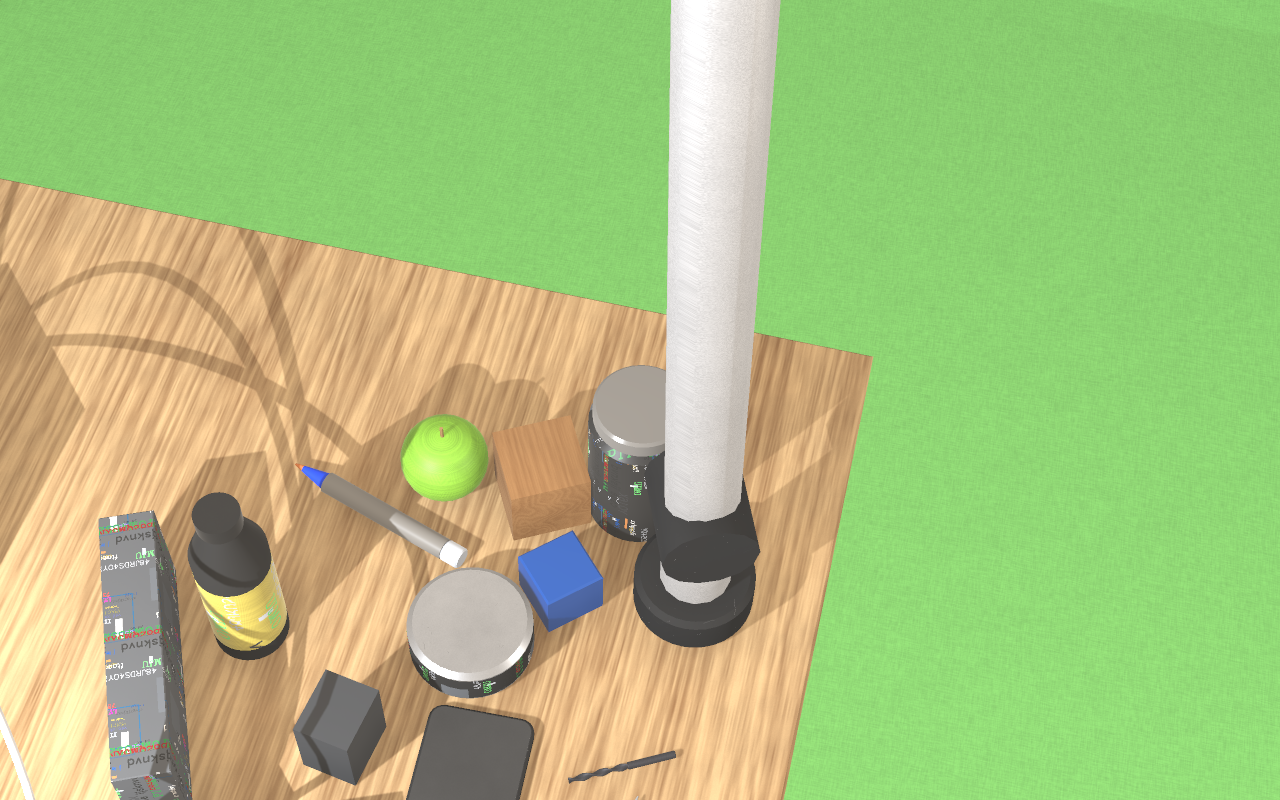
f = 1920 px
Operator: Please tell me the depth of the point at (469, 447) as seen from the camera. Use meters.
Robot: 1.34 m
Operator: What's the camera's distance to the point at (195, 172)? Use meters.
Robot: 2.47 m
Operator: Distance of the cube at (560, 580) from the lens? Use meters.
Robot: 1.29 m
Operator: Could you estimate how far the marker at (387, 516) is from the camera? Use meters.
Robot: 1.35 m
